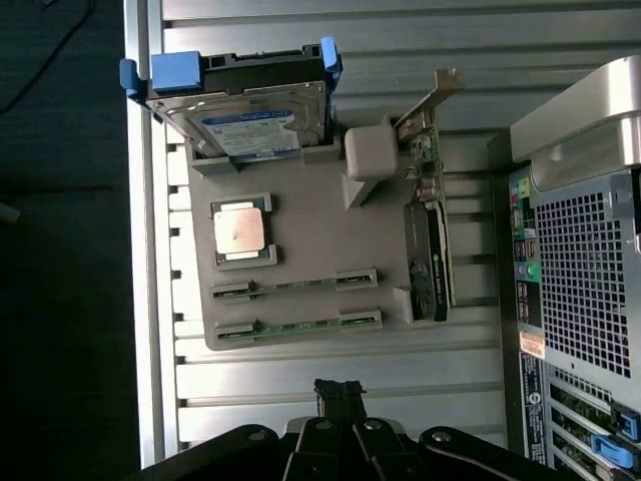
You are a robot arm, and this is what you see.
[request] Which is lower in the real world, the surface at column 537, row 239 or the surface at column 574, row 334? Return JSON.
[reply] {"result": "surface at column 537, row 239"}
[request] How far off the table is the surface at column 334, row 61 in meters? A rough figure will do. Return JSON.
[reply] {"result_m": 0.16}
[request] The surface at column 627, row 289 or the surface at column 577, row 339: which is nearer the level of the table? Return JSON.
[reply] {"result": "surface at column 577, row 339"}
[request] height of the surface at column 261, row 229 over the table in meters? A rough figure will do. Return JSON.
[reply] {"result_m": 0.02}
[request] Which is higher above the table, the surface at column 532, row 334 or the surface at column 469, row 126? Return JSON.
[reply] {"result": "surface at column 532, row 334"}
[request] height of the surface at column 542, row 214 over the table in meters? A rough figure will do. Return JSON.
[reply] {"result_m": 0.06}
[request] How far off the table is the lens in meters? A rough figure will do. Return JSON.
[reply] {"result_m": 0.37}
